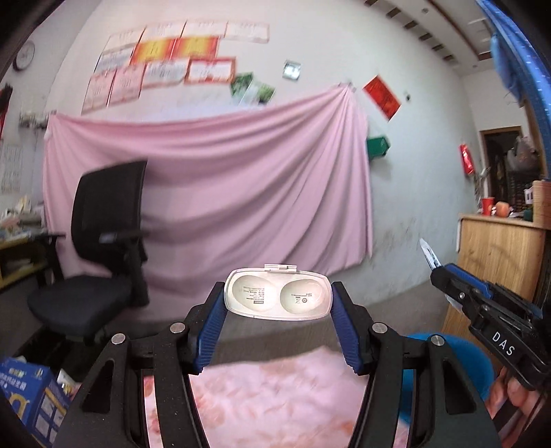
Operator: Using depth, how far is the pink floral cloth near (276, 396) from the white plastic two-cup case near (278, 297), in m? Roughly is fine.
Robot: Just about 0.23 metres.
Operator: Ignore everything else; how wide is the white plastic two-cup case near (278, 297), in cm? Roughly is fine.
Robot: 3 centimetres, roughly.
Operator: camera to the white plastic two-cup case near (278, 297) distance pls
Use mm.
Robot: The camera is 105 millimetres from the white plastic two-cup case near (278, 297).
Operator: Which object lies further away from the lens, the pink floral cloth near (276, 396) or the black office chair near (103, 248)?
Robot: The black office chair lies farther out.
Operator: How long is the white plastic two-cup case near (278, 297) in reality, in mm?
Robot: It's 56 millimetres long.
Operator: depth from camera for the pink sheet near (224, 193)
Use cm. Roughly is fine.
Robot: 95 centimetres or so.
